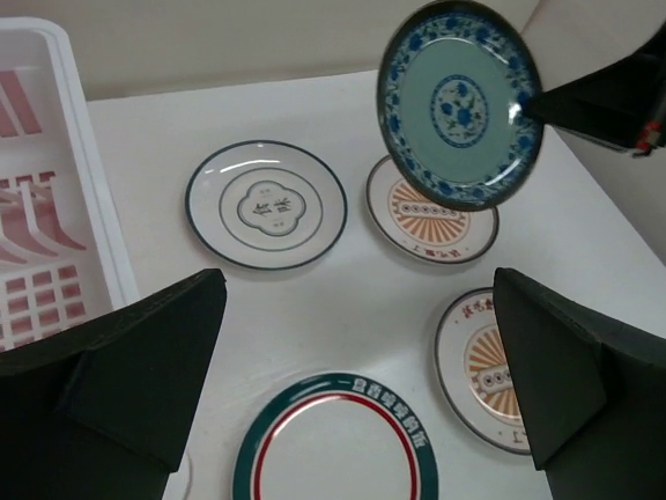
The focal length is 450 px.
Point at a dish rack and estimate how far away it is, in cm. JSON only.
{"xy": [65, 267], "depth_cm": 41.4}
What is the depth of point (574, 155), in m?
0.733
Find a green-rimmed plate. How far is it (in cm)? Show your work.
Location: (338, 435)
Endpoints: (246, 436), (427, 436)
Apparent span = 427 - 246 = 181 px
Real span ≈ 16.2 cm
Depth = focal length × real span / apparent span = 450 × 16.2 / 181 = 40.3 cm
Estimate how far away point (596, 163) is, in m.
0.743
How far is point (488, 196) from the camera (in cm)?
34.3
